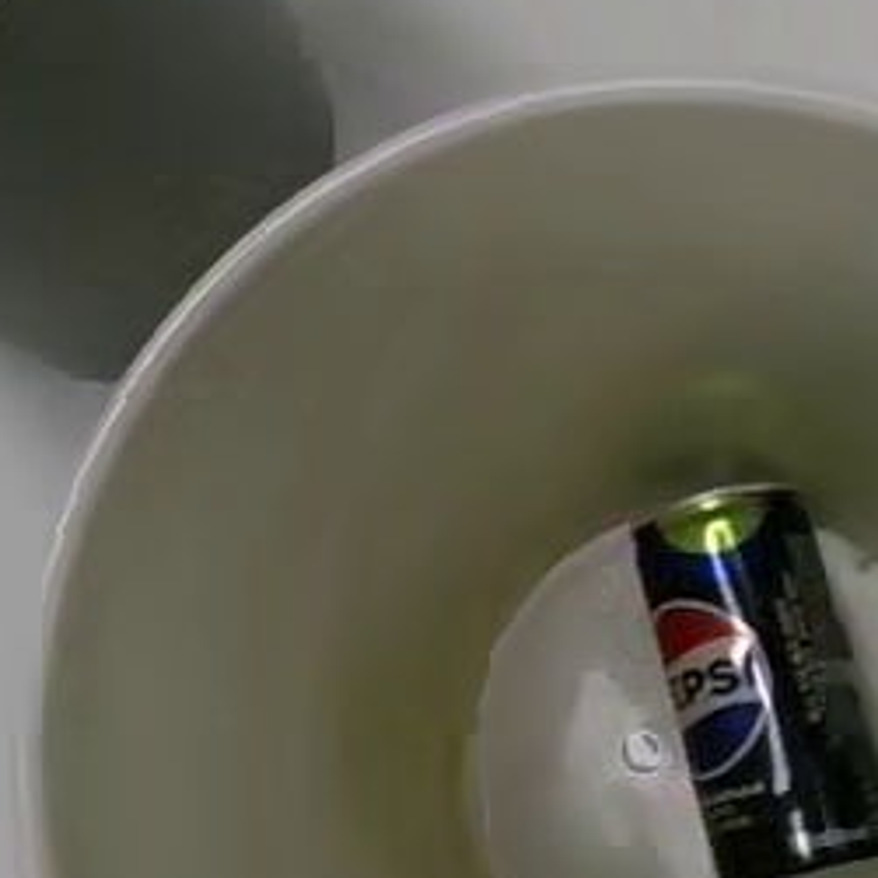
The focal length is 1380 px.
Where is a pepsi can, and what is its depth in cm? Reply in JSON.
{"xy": [764, 690], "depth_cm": 36.7}
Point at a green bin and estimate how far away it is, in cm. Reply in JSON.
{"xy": [299, 638], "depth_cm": 31.7}
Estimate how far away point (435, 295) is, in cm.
28.7
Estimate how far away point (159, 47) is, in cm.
36.2
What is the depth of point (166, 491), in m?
0.26
